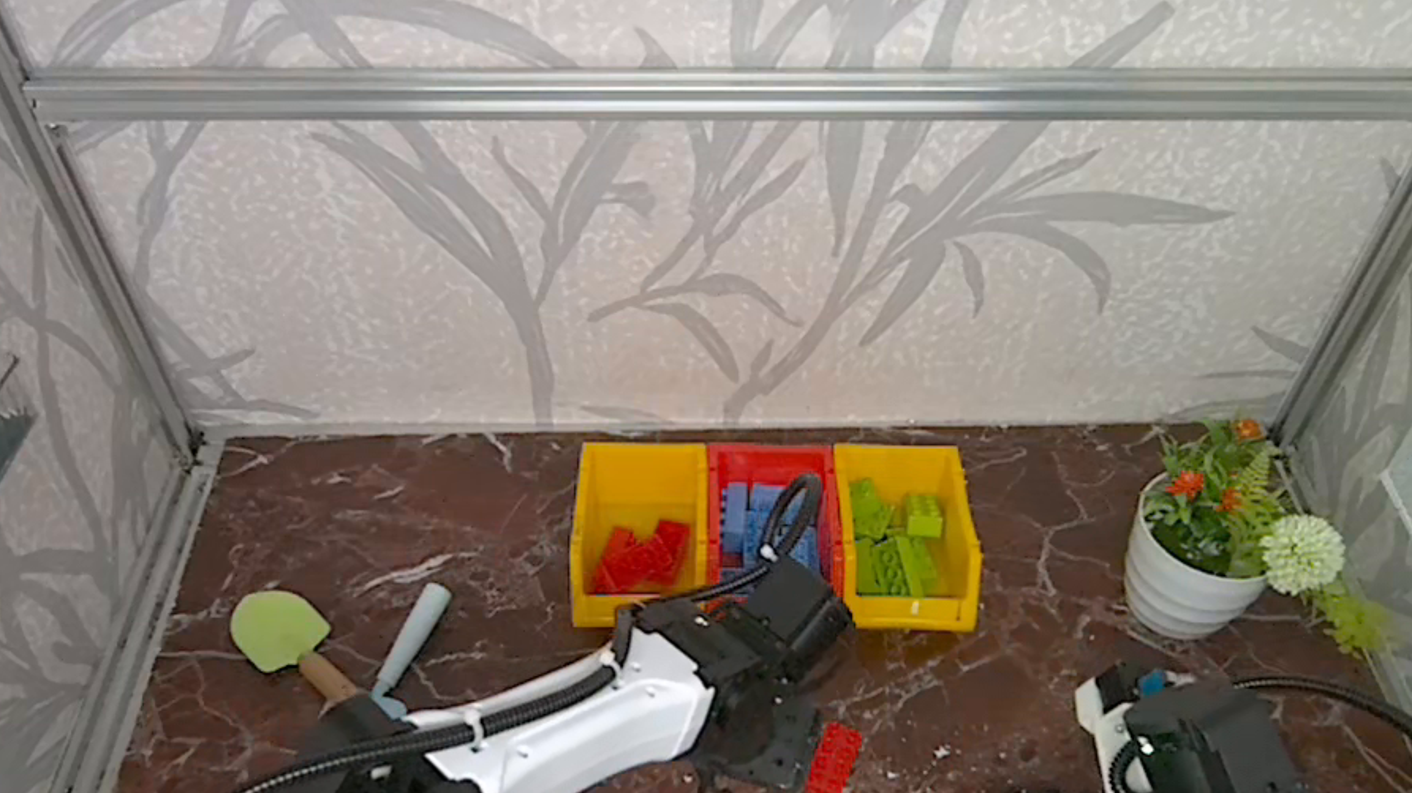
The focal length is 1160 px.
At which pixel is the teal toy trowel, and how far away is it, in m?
(429, 607), 1.063 m
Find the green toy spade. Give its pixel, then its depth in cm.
(274, 632), 107.1 cm
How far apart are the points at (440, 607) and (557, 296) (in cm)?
32.5
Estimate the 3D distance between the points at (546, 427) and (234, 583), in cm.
36.0
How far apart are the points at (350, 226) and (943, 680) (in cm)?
68.4
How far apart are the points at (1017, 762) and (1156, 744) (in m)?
0.40
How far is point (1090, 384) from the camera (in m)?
1.24
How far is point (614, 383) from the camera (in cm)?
122.2
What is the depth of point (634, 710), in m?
0.60
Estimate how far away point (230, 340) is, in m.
1.18
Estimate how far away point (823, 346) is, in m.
1.20
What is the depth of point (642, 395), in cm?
124.2
